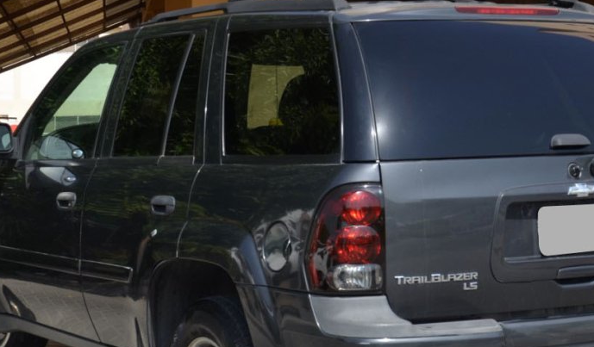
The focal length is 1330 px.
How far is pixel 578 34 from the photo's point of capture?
5.19m

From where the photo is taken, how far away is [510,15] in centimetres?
512

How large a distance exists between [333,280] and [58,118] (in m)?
2.69

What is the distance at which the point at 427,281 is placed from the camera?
4496 mm

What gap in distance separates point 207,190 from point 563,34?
1.51m

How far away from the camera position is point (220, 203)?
505 cm

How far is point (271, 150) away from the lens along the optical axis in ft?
16.4

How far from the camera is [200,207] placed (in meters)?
5.16

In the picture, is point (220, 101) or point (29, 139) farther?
point (29, 139)

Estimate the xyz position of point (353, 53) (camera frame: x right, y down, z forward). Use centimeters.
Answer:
(20, -43, 478)

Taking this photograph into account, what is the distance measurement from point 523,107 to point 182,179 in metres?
1.42

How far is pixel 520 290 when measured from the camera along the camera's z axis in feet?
15.2

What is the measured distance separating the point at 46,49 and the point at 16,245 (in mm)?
34297

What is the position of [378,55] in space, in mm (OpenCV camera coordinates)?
(294, -424, 4786)

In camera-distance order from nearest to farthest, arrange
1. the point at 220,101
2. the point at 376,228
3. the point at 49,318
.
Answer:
1. the point at 376,228
2. the point at 220,101
3. the point at 49,318

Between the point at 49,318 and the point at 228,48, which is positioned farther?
the point at 49,318

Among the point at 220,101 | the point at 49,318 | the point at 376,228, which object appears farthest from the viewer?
the point at 49,318

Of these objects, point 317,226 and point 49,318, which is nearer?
point 317,226

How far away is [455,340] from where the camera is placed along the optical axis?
4.45 metres

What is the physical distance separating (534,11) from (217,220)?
149 cm

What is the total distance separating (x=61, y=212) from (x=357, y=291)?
7.40ft

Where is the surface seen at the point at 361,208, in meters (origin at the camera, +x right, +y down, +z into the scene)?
(0.22, 0.12, 4.49)

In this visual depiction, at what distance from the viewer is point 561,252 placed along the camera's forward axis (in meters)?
4.72
